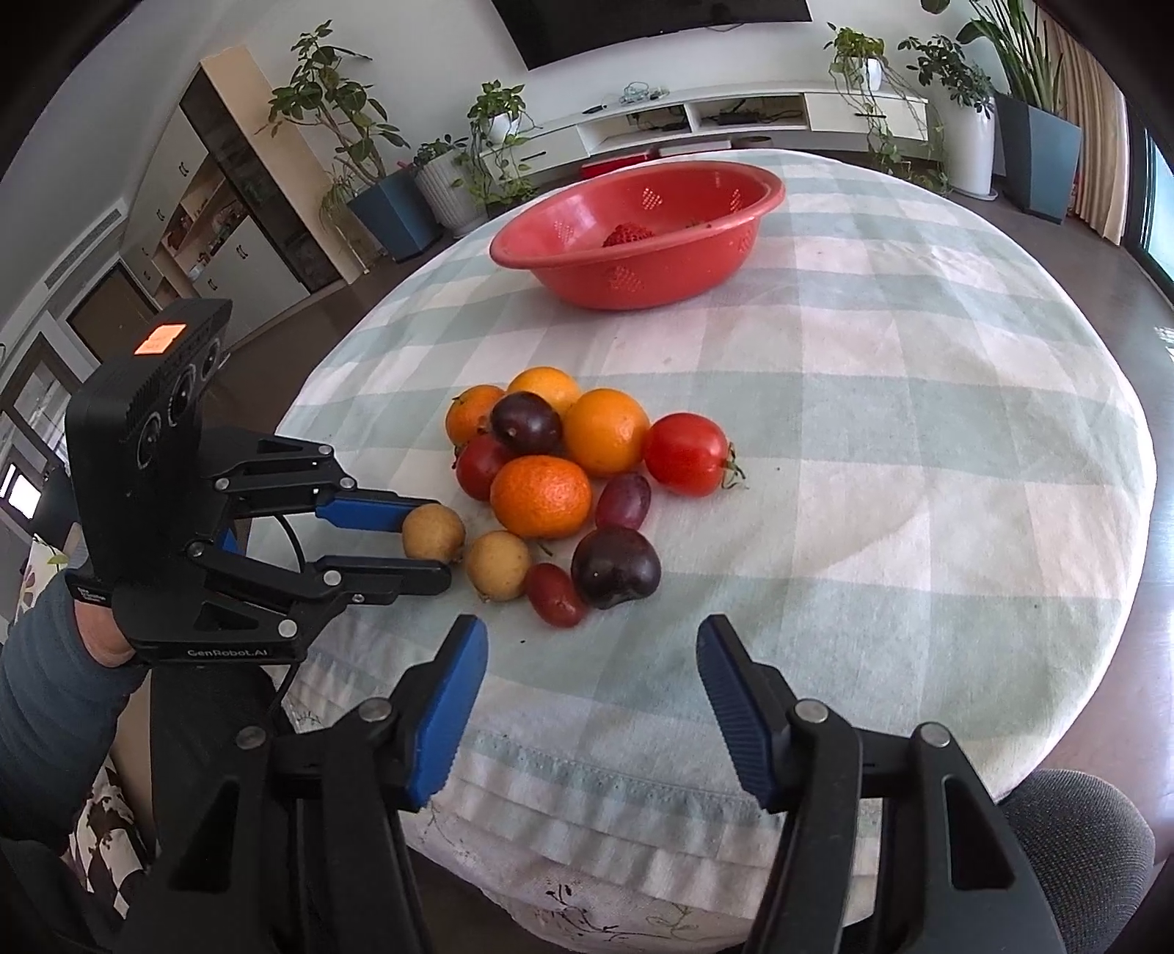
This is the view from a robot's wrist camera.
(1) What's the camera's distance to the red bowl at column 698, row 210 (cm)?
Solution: 28.6 centimetres
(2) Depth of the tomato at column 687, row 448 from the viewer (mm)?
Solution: 159 millimetres
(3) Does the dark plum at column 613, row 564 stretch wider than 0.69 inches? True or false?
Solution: true
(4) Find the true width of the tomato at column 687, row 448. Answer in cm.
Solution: 3.1 centimetres
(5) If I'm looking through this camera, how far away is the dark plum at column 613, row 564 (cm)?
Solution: 14.6 centimetres
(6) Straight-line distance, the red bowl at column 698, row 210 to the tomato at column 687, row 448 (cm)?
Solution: 25.1 centimetres
